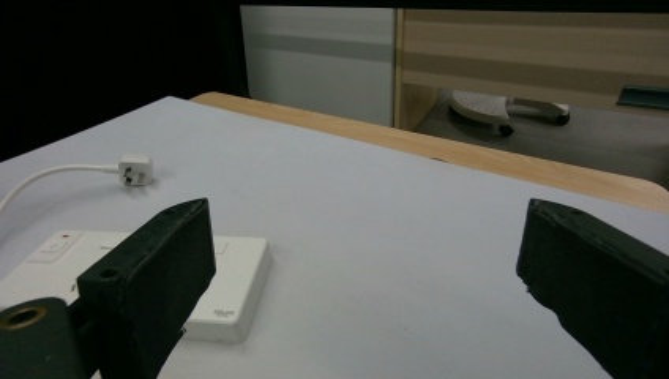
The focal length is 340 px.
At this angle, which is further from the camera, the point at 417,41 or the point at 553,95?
the point at 417,41

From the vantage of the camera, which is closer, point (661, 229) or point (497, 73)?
point (661, 229)

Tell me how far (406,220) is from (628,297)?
11.03 inches

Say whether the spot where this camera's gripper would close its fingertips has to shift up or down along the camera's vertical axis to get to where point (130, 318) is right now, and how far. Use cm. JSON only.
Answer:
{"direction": "down", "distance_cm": 1.6}

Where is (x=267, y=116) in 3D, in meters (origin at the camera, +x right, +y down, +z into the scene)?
(-0.120, -0.132, 0.619)

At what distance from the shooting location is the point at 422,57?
55.00 inches

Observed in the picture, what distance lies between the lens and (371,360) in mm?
230

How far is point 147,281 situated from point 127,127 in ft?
2.046

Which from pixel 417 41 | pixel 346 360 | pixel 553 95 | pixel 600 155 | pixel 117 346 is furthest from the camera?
pixel 600 155

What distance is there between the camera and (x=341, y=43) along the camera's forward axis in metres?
1.503

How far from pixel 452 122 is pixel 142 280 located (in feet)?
6.241

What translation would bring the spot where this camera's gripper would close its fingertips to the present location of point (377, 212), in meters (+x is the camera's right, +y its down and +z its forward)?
(0.037, 0.017, 0.243)

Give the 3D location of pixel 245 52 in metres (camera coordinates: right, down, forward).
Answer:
(-0.454, -0.699, 1.755)

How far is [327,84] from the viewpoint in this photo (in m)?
1.634

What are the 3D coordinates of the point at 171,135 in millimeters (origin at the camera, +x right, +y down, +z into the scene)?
(-260, -87, 546)

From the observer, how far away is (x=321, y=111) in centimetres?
172.7

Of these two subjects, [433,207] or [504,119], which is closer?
[433,207]

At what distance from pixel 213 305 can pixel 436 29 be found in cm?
136.8

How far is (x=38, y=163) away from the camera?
496 mm

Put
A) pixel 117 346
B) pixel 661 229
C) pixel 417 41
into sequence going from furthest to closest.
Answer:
pixel 417 41
pixel 661 229
pixel 117 346

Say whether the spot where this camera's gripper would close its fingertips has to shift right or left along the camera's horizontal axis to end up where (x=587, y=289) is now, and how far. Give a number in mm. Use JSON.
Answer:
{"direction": "right", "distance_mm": 45}

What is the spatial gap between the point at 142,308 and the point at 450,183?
365 mm

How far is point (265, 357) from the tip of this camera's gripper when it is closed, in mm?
176

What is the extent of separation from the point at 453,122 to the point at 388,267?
1676 mm

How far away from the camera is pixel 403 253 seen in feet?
1.006

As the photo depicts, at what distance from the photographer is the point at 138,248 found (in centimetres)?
6.8

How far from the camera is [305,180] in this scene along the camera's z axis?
412 mm
